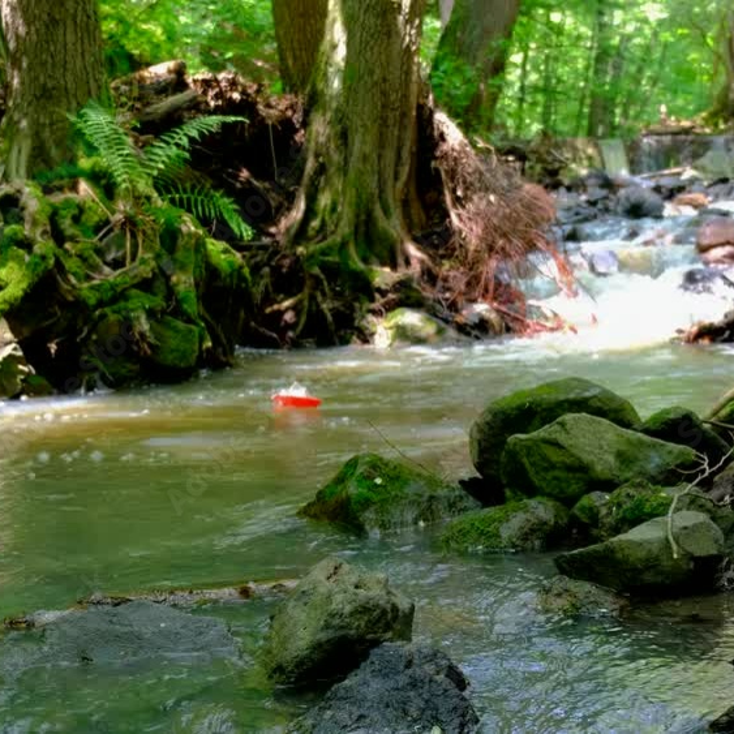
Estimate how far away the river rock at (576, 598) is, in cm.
370.5
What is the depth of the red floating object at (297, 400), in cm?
810.9
